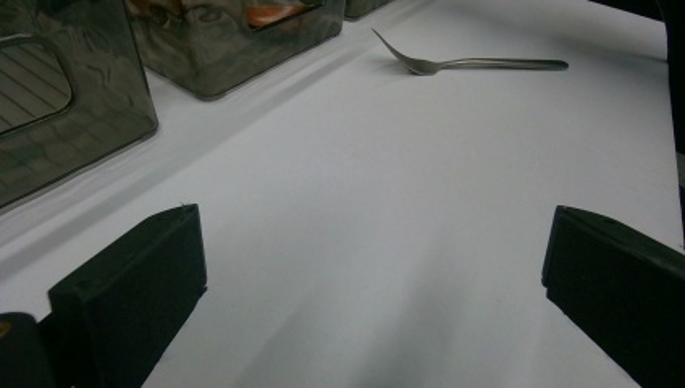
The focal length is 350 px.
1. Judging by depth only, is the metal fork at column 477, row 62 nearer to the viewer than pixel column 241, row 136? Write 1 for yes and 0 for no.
0
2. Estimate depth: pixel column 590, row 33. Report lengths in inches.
15 in
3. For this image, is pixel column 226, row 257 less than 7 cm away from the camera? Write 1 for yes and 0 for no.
0
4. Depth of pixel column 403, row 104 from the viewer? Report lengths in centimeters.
24 cm
